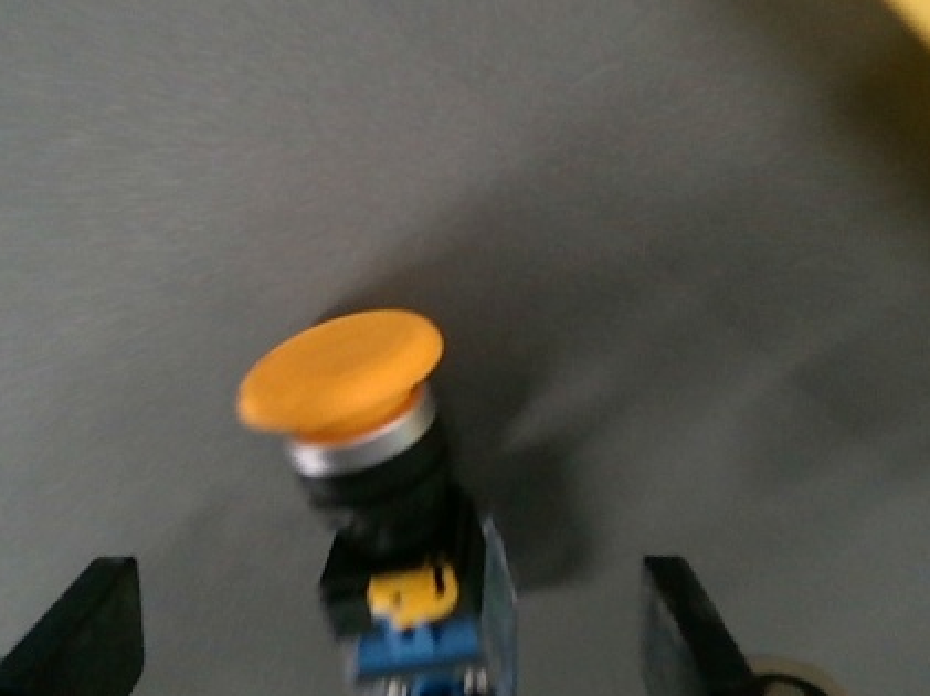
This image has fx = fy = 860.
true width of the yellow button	4 centimeters.
